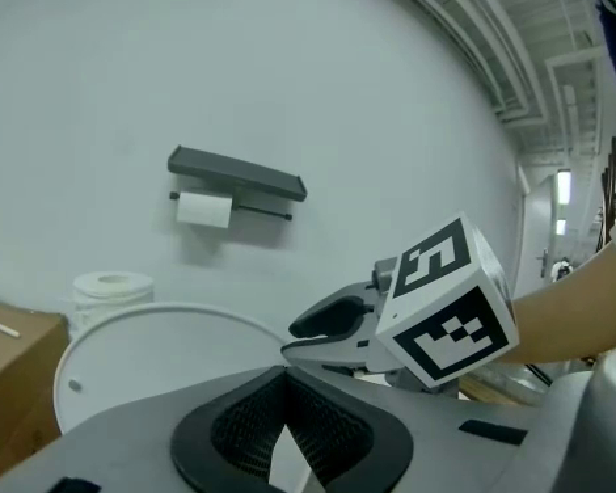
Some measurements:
> what is distance of point (357,100) to the camera
1: 2.178 metres 2: 1.095 metres 3: 0.551 metres
3
> How far apart are point (357,100) and point (391,303) in real space, point to point?
1: 0.663 metres 2: 1.420 metres
1
> Point (391,303) or point (247,176), farther from camera?
1: point (391,303) 2: point (247,176)
2
> Find the distance between point (173,199) and the camera.
1: 0.353 metres 2: 0.592 metres
1
